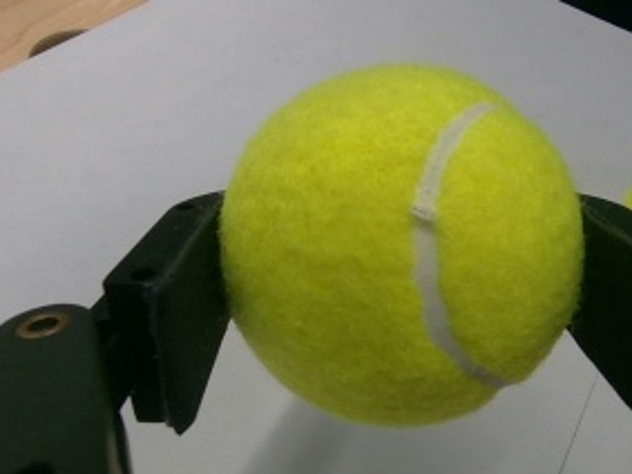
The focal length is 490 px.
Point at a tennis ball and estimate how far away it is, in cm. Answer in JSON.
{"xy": [403, 217], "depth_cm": 7.4}
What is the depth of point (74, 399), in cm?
5.9
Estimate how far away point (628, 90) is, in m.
0.299
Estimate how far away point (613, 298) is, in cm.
9.0
